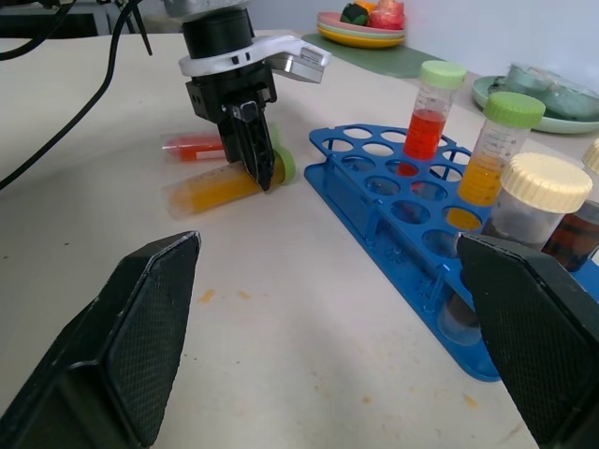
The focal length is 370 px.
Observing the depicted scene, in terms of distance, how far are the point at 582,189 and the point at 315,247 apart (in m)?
0.174

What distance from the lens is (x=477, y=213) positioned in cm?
26.0

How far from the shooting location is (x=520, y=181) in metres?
0.158

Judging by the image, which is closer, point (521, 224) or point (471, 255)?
point (471, 255)

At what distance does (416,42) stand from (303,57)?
564mm

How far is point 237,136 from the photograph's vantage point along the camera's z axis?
0.299 m

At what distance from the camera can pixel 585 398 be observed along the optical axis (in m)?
0.060

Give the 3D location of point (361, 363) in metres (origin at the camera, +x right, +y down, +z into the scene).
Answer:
(0.038, 0.080, 0.214)

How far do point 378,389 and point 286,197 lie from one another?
184 mm

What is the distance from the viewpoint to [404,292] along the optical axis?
25.2cm

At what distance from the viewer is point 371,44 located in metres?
0.749

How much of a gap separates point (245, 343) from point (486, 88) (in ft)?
1.799

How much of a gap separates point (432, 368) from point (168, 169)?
0.281 m

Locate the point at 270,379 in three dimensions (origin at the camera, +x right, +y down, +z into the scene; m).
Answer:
(-0.014, 0.084, 0.202)

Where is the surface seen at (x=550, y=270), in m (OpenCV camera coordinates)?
(0.049, 0.009, 0.071)

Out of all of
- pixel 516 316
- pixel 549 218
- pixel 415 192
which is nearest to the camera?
pixel 516 316

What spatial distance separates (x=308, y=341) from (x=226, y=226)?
0.395 feet

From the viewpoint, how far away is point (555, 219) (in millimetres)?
162

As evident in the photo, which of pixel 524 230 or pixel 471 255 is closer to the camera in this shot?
pixel 471 255

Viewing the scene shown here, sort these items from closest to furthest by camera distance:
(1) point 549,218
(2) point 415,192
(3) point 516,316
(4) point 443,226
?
1. (3) point 516,316
2. (1) point 549,218
3. (4) point 443,226
4. (2) point 415,192

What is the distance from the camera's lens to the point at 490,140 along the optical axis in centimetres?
23.8

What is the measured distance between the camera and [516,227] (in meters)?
0.170

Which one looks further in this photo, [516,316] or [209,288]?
[209,288]
